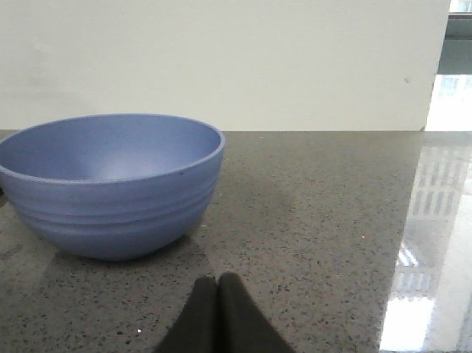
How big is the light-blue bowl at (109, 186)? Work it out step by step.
Physical span ≈ 12.1 cm
Edges: (4, 191), (215, 183)
Span in the image = √((215 − 4)² + (191 − 183)²) = 211 px
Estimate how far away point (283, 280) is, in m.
0.258
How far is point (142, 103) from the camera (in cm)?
56.7
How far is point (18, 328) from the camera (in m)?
0.219
